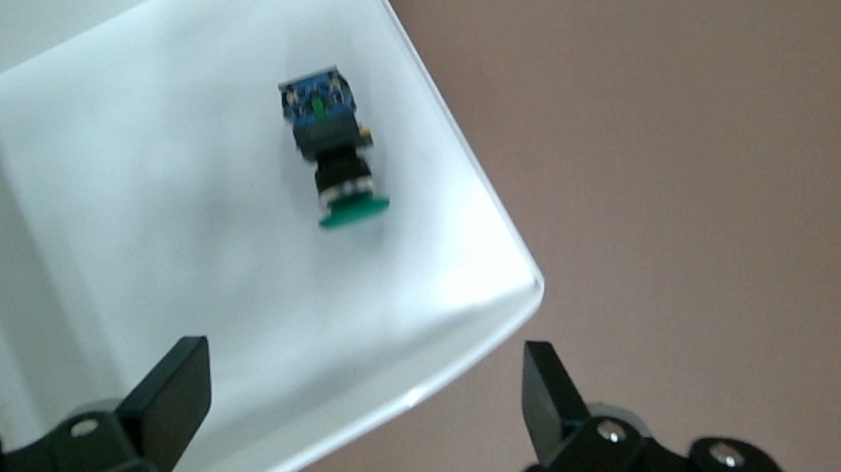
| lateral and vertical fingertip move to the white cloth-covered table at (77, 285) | no white cloth-covered table in view |
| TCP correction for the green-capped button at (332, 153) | left 28 millimeters, up 48 millimeters |
